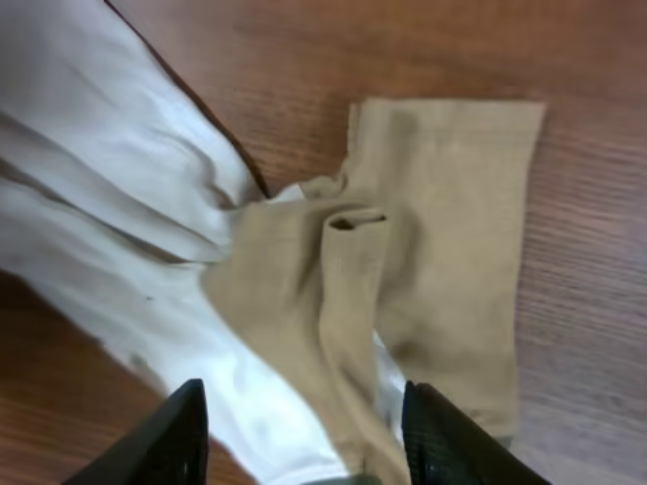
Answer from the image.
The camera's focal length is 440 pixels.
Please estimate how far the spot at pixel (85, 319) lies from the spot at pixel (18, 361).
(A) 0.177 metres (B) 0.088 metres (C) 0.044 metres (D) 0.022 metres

C

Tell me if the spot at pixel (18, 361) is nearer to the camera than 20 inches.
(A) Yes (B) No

A

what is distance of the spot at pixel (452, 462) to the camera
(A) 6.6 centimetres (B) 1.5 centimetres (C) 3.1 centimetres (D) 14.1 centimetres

A

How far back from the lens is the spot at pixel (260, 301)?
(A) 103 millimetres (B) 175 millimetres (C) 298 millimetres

B

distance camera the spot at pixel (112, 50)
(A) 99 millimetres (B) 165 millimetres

B

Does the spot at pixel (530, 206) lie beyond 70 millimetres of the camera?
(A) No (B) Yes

B

